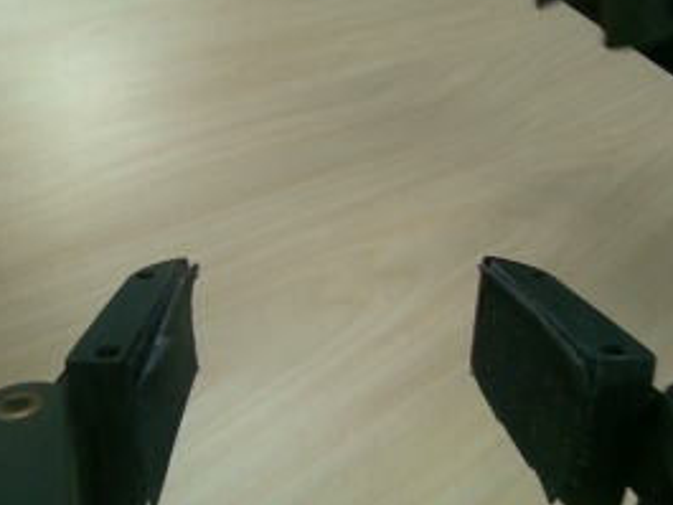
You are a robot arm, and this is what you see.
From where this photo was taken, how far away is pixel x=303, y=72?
38.1 centimeters
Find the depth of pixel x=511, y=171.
37.3 centimeters
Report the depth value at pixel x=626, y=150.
43.0 centimeters
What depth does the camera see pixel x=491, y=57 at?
46.7 centimeters
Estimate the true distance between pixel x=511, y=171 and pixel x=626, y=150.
11.7 centimeters
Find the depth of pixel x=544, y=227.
34.6 centimeters
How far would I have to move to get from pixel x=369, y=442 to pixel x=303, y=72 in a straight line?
25.7 centimeters
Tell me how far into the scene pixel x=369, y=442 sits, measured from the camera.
22.6 centimeters
